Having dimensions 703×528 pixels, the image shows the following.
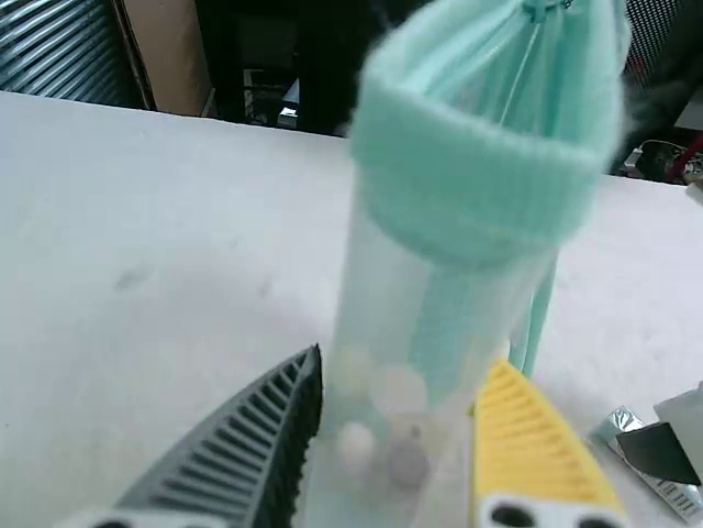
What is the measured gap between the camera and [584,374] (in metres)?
0.299

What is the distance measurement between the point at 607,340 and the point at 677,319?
6.6cm

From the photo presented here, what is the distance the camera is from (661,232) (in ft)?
1.386

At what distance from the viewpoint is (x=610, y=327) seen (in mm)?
332

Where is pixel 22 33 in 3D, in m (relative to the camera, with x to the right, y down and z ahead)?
(-0.496, -0.347, 0.742)

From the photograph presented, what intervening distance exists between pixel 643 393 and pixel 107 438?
0.963 feet

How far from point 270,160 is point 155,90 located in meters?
0.659

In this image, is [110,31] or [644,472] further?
[110,31]

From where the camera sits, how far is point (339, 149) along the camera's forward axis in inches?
17.68

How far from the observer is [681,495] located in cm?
23.8

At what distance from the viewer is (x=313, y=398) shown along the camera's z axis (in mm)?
125

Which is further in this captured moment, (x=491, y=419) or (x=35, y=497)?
(x=35, y=497)

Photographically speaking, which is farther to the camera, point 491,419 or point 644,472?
point 644,472

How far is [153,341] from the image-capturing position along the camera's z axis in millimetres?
275

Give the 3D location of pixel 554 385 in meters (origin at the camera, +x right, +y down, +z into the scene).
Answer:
(0.118, 0.070, 0.290)

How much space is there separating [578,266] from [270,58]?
1393 millimetres

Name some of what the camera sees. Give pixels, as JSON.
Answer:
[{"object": "pouch", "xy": [461, 187]}]

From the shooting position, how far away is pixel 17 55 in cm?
74.2
